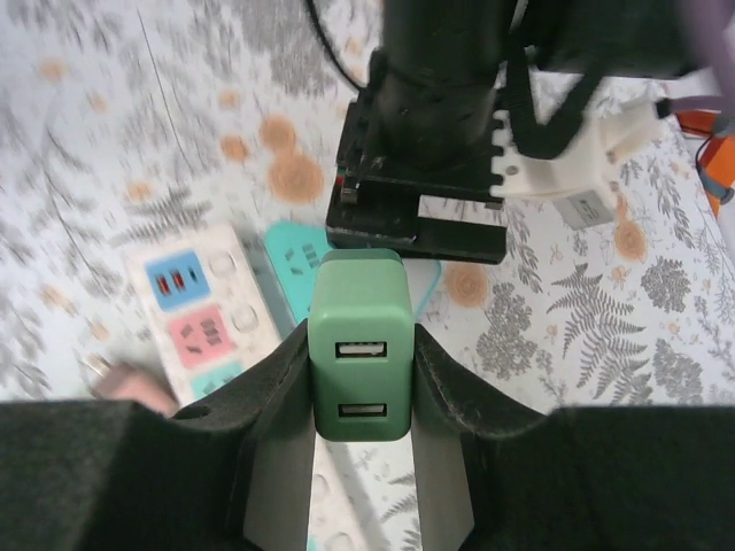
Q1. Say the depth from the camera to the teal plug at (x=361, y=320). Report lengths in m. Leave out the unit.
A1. 0.108

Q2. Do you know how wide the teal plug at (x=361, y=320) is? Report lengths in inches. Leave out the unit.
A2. 1.0

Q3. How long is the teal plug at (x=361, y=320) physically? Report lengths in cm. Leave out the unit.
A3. 5.3

